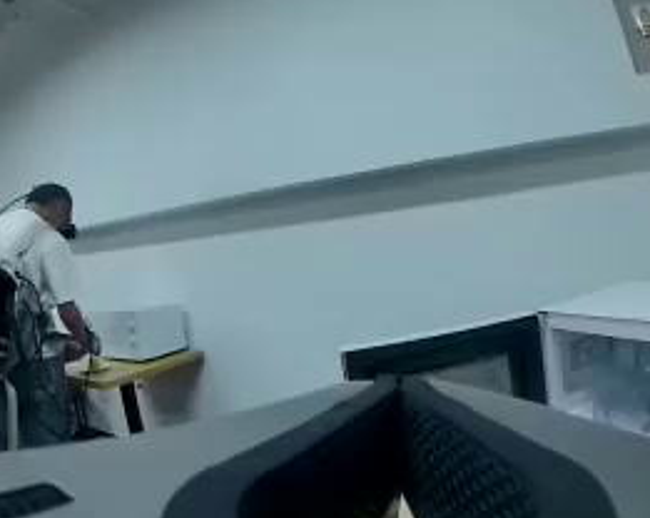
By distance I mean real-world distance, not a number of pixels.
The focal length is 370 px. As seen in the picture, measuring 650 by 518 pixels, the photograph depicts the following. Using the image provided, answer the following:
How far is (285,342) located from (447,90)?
1.322 m

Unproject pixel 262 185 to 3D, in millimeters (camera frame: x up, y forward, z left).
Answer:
(318, 1654, 280)

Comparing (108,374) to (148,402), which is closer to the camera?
(108,374)

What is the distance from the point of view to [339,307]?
5.478 feet

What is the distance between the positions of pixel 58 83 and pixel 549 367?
337.6 cm

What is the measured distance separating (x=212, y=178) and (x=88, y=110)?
126.7 cm

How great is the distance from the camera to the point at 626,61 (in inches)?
38.32

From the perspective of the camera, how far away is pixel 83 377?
157.9 centimetres

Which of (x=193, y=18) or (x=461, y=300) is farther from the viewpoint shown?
(x=193, y=18)

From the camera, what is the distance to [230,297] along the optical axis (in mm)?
1920

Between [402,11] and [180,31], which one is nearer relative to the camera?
[402,11]

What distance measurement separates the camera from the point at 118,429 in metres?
2.397

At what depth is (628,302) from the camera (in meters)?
0.500

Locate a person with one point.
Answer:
(31, 315)

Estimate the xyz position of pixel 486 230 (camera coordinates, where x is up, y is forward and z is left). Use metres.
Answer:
(0.102, 1.384, -0.633)

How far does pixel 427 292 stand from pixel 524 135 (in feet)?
2.395

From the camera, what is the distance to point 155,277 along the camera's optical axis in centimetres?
214.5

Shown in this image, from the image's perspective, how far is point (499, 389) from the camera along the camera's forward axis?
618mm
